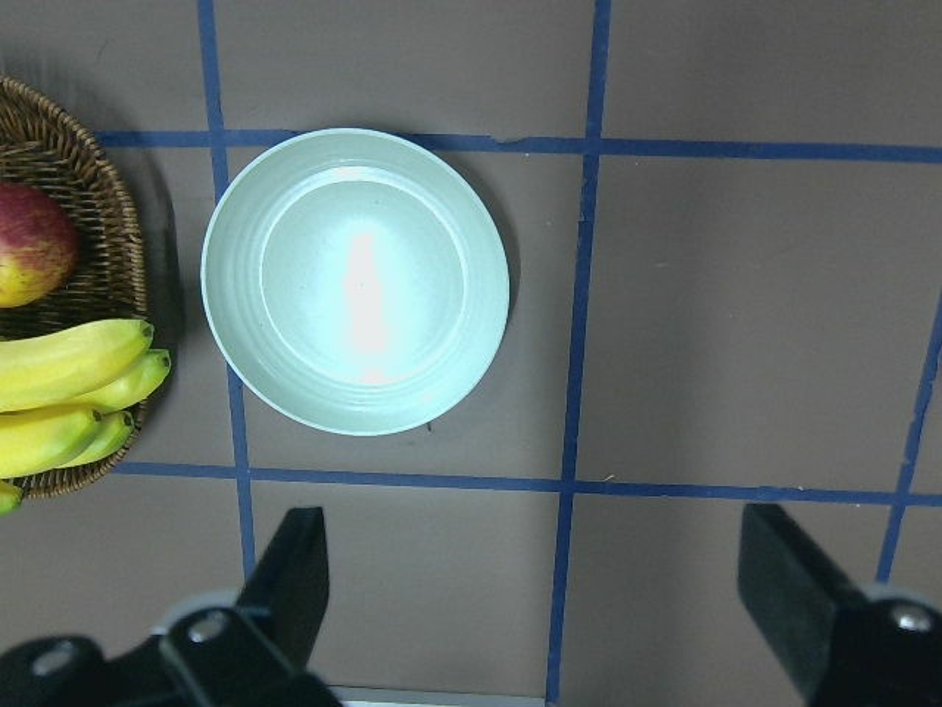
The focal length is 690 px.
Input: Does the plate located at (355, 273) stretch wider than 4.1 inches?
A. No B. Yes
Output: B.
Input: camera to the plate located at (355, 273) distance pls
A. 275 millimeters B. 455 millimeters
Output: B.
